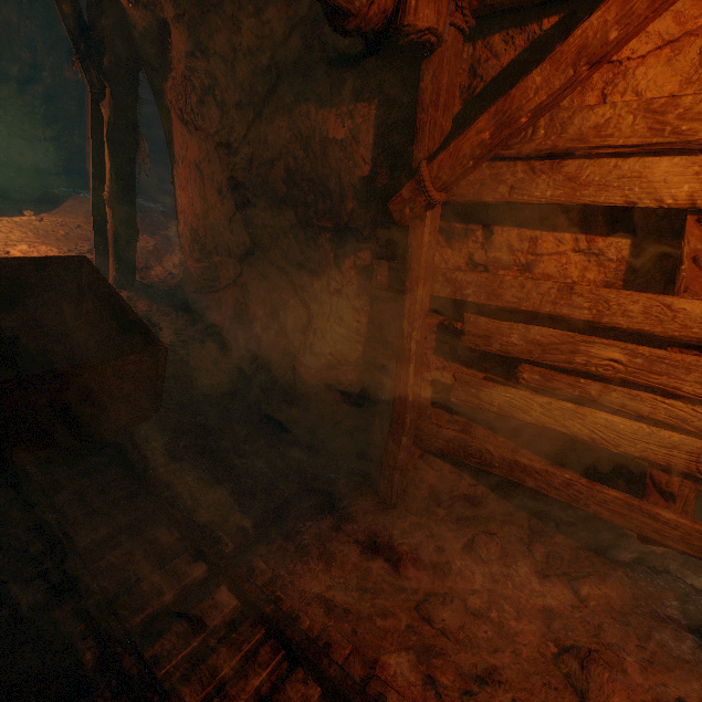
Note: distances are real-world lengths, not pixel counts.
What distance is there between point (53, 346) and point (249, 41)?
11.1ft

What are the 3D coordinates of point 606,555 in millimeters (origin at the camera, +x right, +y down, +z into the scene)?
(2257, 1807, 3122)

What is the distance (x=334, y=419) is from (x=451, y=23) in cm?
346

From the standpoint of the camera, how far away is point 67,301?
11.1 ft

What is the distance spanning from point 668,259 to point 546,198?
0.90 metres

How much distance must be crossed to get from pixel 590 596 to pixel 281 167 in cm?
458

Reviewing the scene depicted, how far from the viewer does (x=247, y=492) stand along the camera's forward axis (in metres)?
3.55

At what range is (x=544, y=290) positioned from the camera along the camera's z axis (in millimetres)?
2323

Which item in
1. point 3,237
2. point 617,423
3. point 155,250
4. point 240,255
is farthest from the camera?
point 155,250

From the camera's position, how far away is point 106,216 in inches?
203

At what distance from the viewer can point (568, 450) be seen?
9.89 ft

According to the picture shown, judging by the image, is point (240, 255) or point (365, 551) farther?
point (240, 255)

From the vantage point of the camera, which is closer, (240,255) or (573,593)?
(573,593)

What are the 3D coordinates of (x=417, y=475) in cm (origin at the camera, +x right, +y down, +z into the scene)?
(62, 116, 330)

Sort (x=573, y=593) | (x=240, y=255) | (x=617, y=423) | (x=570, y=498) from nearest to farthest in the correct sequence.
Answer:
(x=617, y=423) → (x=570, y=498) → (x=573, y=593) → (x=240, y=255)

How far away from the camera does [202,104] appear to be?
385cm

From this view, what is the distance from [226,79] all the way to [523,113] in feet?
10.6

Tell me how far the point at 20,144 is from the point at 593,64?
10.9 m

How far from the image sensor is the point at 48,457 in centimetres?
254

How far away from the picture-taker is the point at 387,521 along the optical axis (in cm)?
323

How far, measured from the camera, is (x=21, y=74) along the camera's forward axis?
698 centimetres

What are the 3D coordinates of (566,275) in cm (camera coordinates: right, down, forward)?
(158, -55, 259)
